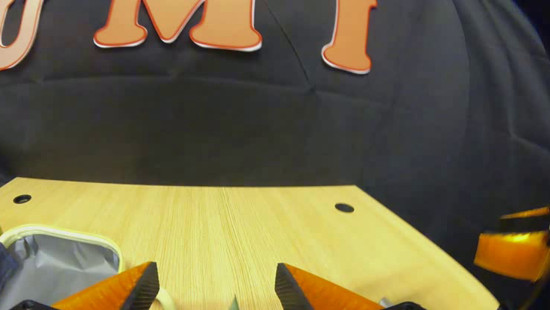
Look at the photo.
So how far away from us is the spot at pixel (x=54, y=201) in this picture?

About 398 mm from the camera.

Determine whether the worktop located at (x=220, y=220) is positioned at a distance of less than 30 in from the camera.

Yes

